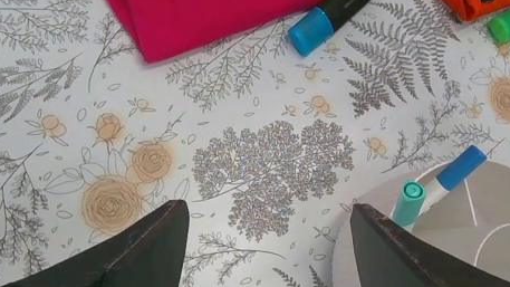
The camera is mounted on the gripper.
Holding the teal-capped marker seen at (409, 202) in place, does the gripper have to shift left to align with it horizontally? (yes/no)

No.

Horizontally, is the blue-capped marker seen at (460, 166) to the left or right of the gripper in the frame?

Right.

